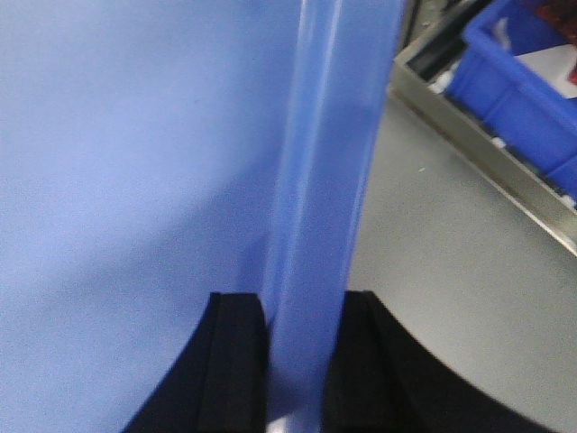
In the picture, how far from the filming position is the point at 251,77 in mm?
168

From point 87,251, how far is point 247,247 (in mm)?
63

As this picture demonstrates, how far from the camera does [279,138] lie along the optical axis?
0.535 ft

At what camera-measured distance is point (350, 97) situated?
0.314ft

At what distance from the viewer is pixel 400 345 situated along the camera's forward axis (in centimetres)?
8.6

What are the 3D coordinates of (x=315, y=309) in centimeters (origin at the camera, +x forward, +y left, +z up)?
(9.5, -0.6, -2.3)

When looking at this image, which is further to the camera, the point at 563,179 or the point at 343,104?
the point at 563,179

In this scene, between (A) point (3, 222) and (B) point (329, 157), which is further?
(A) point (3, 222)

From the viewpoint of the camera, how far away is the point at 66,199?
180 millimetres

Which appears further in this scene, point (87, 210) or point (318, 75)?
point (87, 210)

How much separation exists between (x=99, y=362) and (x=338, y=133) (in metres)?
0.133

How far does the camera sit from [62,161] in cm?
18.3

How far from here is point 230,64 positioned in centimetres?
17.2

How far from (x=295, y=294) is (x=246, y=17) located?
0.121m

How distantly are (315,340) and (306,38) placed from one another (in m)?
0.112

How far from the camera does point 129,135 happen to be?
18.1 centimetres

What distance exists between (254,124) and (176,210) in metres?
0.044

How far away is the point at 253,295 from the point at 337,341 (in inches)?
0.98

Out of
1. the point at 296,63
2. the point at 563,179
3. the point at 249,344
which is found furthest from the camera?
the point at 563,179

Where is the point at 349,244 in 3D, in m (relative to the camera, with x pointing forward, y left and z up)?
(0.098, -0.014, -0.009)

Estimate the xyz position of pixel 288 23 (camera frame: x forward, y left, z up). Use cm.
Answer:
(16.6, 0.0, 6.7)

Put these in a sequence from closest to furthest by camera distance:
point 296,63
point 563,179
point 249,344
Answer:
point 249,344 → point 296,63 → point 563,179

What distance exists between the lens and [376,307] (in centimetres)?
10.2
